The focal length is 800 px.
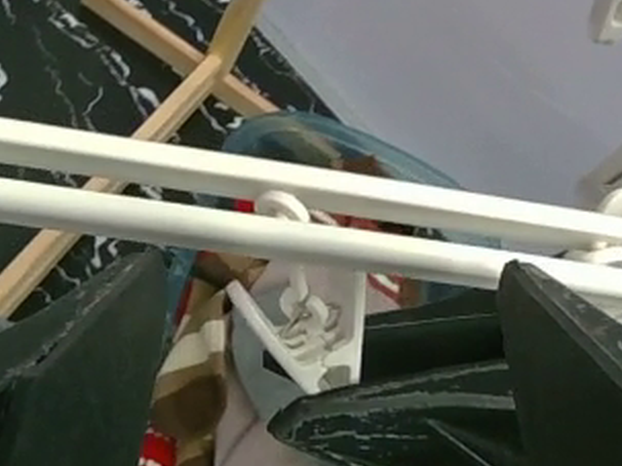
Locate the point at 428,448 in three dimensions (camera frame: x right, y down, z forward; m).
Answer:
(0.031, 0.056, 0.211)

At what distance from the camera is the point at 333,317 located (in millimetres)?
194

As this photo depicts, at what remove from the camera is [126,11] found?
705 millimetres

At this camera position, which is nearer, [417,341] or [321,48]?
[417,341]

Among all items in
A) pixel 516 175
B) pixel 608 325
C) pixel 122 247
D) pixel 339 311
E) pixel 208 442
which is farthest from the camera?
pixel 516 175

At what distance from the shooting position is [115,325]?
0.384ft

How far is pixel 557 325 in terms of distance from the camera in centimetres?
11.3

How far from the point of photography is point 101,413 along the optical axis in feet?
0.367

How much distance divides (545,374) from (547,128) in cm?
61.5

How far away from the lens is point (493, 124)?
735 mm

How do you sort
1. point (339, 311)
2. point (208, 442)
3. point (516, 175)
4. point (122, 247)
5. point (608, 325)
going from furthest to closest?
point (516, 175)
point (122, 247)
point (208, 442)
point (339, 311)
point (608, 325)

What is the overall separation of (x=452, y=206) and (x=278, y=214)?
3.7cm

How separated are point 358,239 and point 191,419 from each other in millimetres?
387

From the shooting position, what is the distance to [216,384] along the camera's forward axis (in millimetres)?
534

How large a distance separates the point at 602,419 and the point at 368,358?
4.71 inches

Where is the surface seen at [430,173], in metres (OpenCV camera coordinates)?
(0.103, -0.052, 0.685)

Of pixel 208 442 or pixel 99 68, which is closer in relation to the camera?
pixel 208 442

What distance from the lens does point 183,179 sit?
0.541 feet

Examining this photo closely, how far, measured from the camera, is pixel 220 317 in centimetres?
55.0

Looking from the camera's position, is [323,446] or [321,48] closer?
[323,446]

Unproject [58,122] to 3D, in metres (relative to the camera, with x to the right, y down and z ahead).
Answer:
(-0.203, -0.090, 0.650)

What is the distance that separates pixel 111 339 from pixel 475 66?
64.9 cm

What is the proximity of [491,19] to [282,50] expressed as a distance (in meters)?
0.222
